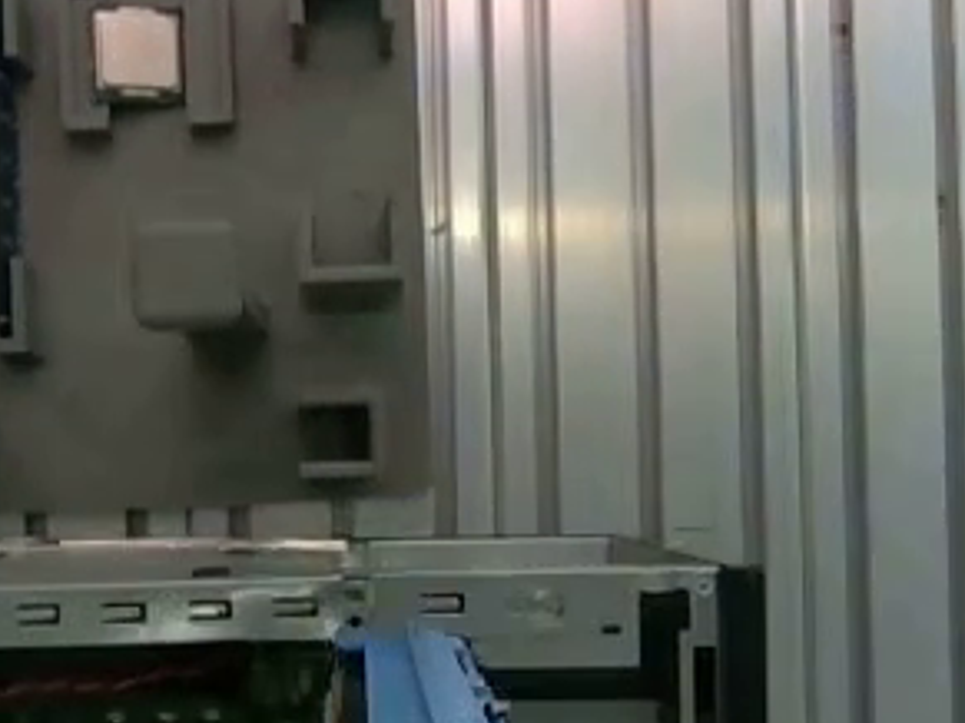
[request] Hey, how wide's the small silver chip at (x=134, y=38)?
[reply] 32 millimetres, roughly.
